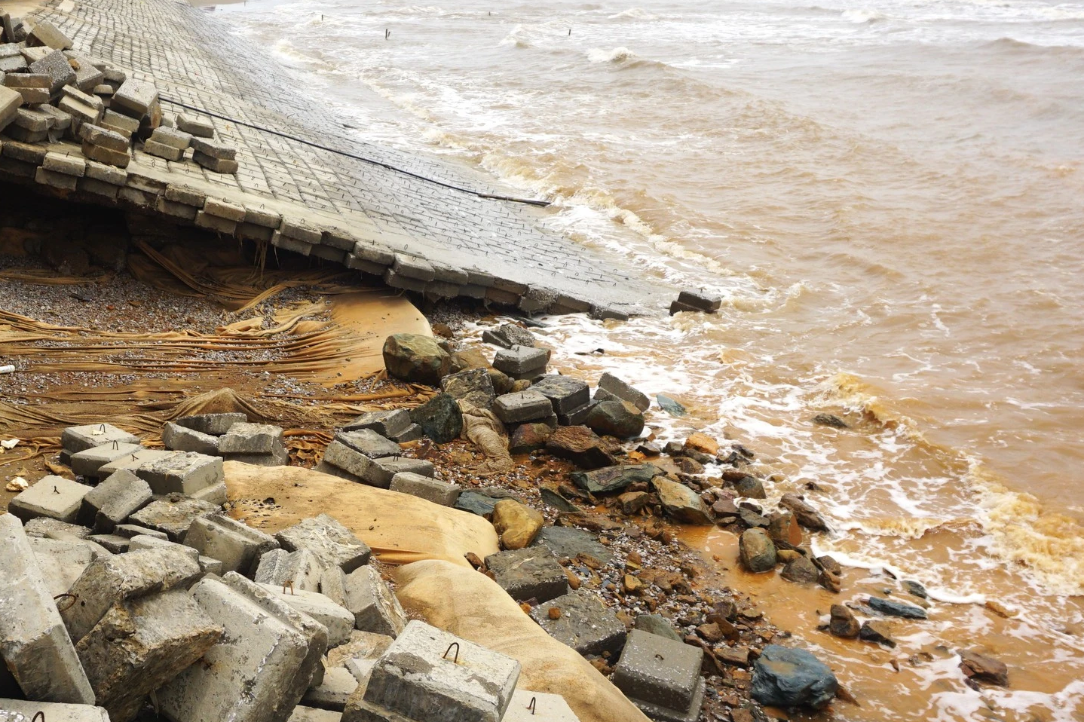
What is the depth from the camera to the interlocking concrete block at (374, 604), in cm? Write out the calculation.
Edge pixels: (358, 567), (393, 636)
Real size across the view ~ 34.8 cm
Size in the image = sqrt((393 - 358)**2 + (636 - 567)**2) = 77 px
Focal length ~ 1080 px
Distance from the camera = focal length * real size / size in the image = 1080 * 34.8 / 77 = 488.1 cm
